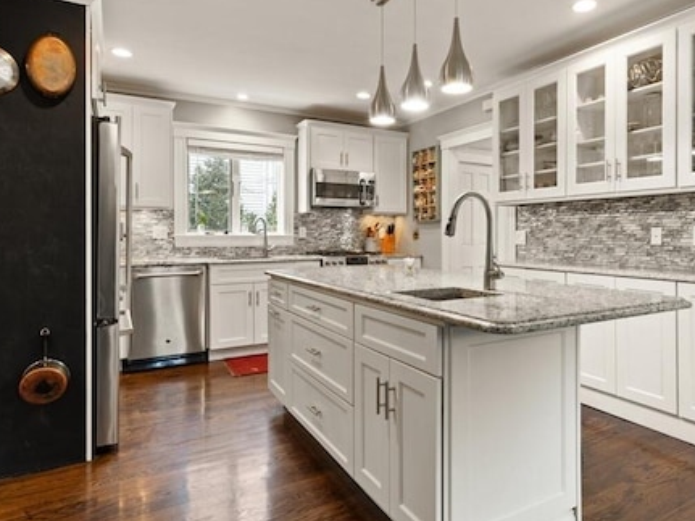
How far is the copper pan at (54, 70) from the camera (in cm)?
236.3
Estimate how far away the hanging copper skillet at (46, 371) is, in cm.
231.1
